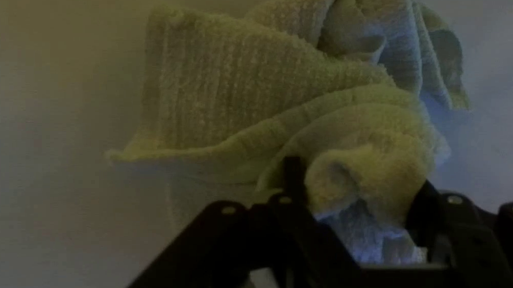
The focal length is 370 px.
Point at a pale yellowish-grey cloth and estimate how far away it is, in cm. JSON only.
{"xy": [295, 80], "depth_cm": 15.9}
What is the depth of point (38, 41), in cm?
19.1
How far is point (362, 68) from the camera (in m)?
0.160
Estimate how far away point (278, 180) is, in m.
0.162
